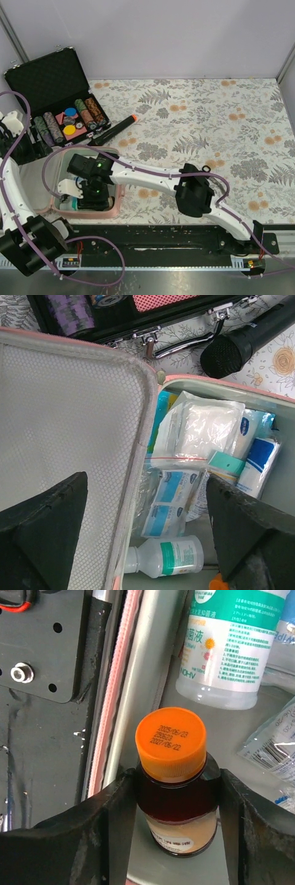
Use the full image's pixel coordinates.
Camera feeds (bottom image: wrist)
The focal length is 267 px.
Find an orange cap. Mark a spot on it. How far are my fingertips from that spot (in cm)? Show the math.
Where the fingertips would meet: pixel (177, 773), depth ~ 14.9 cm
Orange cap: pixel (173, 774), depth ~ 10.8 cm
Ahead = object depth - fingertip depth = 10.8 - 14.9 = -4.1 cm
Right of the fingertips ~ -0.1 cm
Down from the fingertips ~ -0.4 cm
Total distance = sqrt(ahead**2 + right**2 + down**2) = sqrt((-4.1)**2 + (-0.1)**2 + (-0.4)**2) = 4.1 cm
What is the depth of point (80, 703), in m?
0.20
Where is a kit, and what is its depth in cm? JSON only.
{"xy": [247, 728], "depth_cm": 18.7}
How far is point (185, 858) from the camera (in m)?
0.17
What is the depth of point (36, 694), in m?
0.19
